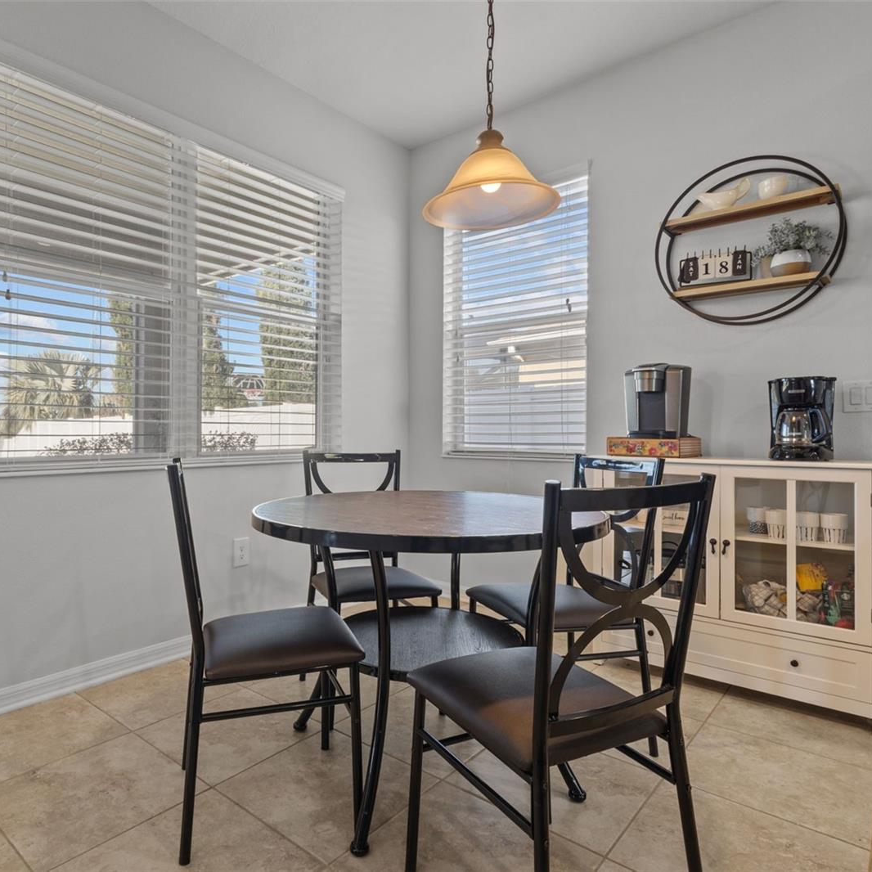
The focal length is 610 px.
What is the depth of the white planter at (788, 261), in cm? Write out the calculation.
Opposite edges: (769, 265), (811, 259)
Actual size ~ 16.8 cm
Apparent size = sqrt((811 - 769)**2 + (265 - 259)**2) = 42 px
Depth = focal length * actual size / apparent size = 610 * 16.8 / 42 = 244.0 cm
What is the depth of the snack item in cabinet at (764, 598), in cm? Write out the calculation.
Opposite edges: (742, 597), (786, 597)
Actual size ~ 16.4 cm
Apparent size = 786 - 742 = 44 px
Depth = focal length * actual size / apparent size = 610 * 16.4 / 44 = 227.4 cm
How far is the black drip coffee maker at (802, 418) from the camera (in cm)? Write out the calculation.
Opposite edges: (802, 376), (802, 460)
Actual size ~ 31.3 cm
Apparent size = 460 - 376 = 84 px
Depth = focal length * actual size / apparent size = 610 * 31.3 / 84 = 227.3 cm
